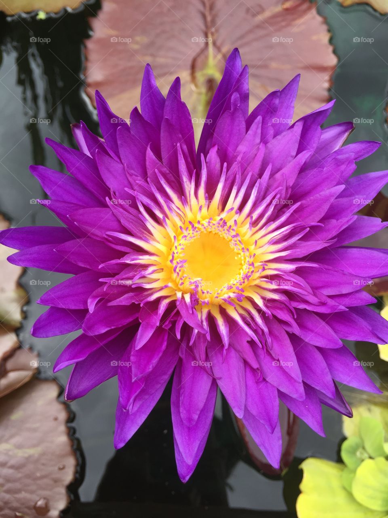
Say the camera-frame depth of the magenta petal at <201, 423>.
About 0.151 m.
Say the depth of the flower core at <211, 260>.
About 0.182 m.
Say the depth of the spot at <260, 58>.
About 0.231 m.
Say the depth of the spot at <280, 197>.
About 0.159 m.
